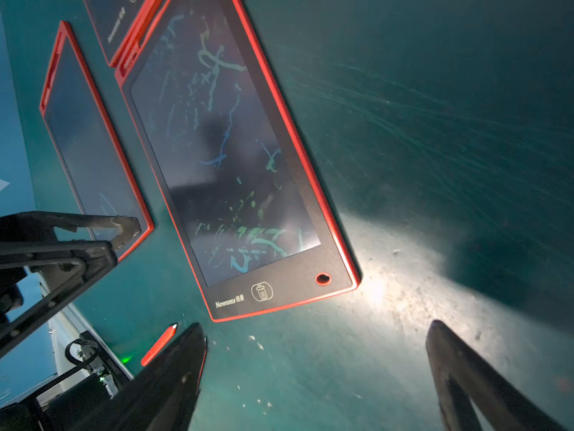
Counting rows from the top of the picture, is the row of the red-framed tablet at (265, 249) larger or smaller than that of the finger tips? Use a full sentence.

The row number is smaller for the red-framed tablet at (265, 249).

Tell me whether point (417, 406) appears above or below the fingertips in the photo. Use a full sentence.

Point (417, 406) appears below the fingertips in the photo.

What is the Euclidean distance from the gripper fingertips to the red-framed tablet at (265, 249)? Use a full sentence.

The separation between the fingertips and the red-framed tablet at (265, 249) measures 8.2cm.

